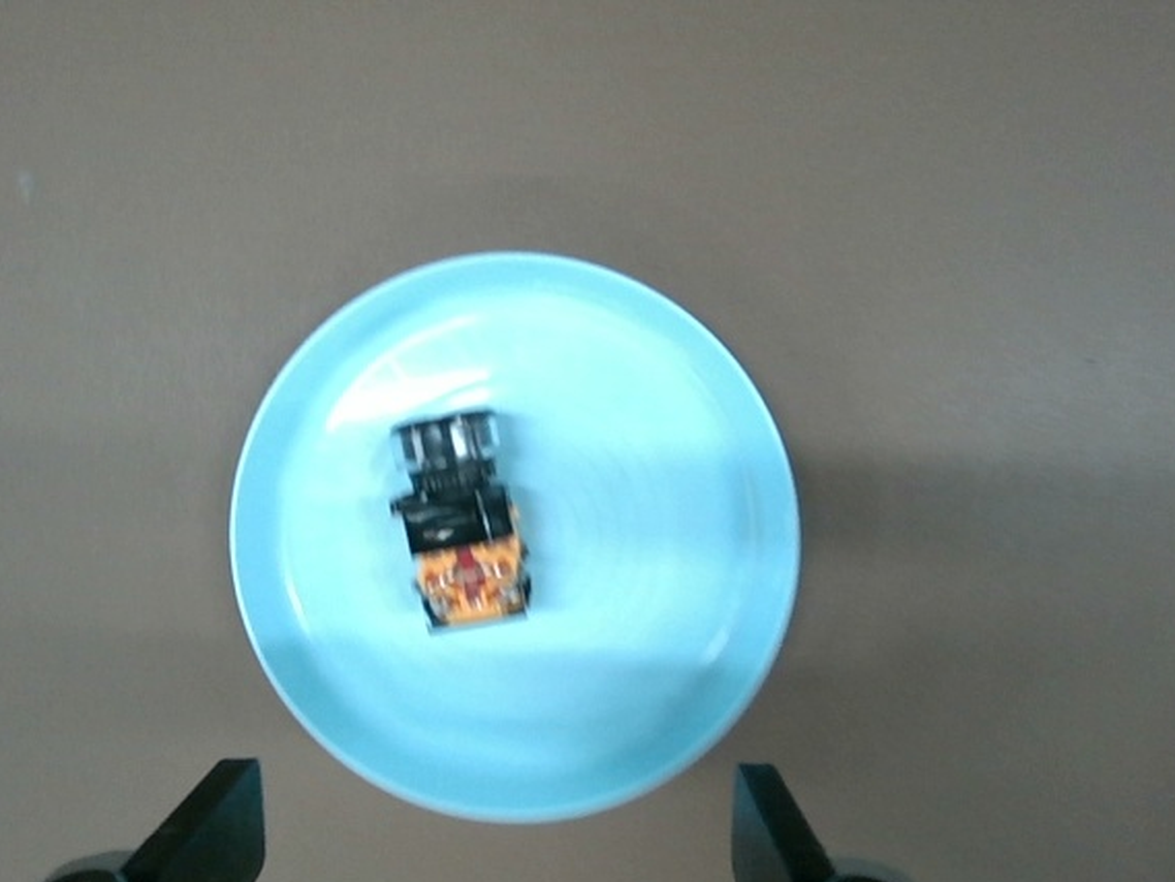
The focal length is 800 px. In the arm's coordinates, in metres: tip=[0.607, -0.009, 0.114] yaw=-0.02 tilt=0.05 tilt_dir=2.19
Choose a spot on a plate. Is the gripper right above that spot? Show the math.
Plate: at (707, 620)
Where the gripper would land: (528, 665)
Offset right in the picture ≈ 0.063 m
Offset up in the picture ≈ 0.015 m
Picture right, in the arm's axes = (cos(yaw), sin(yaw)) = (cos(-0.02), sin(-0.02)) = (1.000, -0.020)
Picture up, in the arm's axes = (-sin(yaw), cos(yaw)) = (0.020, 1.000)
Move = offset right × picture right + offset up × picture up = 0.063 × (1.000, -0.020) + 0.015 × (0.020, 1.000) = (0.063, 0.014) m
Goal = tip + move = (0.607, -0.009) + (0.063, 0.014) = (0.670, 0.005) m
Distance to move = √(0.063² + 0.014²) = 0.065 m
Lined up (within 0.02 m)? 0.065 ≥ 0.02, so no
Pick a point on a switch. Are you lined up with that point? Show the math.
Switch: at (459, 521)
Where the gripper would land: (528, 665)
Offset right in the picture ≈ -0.018 m
Offset up in the picture ≈ 0.053 m
Picture right, in the arm's axes = (cos(yaw), sin(yaw)) = (cos(-0.02), sin(-0.02)) = (1.000, -0.020)
Picture up, in the arm's axes = (-sin(yaw), cos(yaw)) = (0.020, 1.000)
Move = offset right × picture right + offset up × picture up = -0.018 × (1.000, -0.020) + 0.053 × (0.020, 1.000) = (-0.017, 0.053) m
Goal = tip + move = (0.607, -0.009) + (-0.017, 0.053) = (0.590, 0.044) m
Distance to move = √((-0.017)² + 0.053²) = 0.056 m
Lined up (within 0.02 m)? 0.056 ≥ 0.02, so no
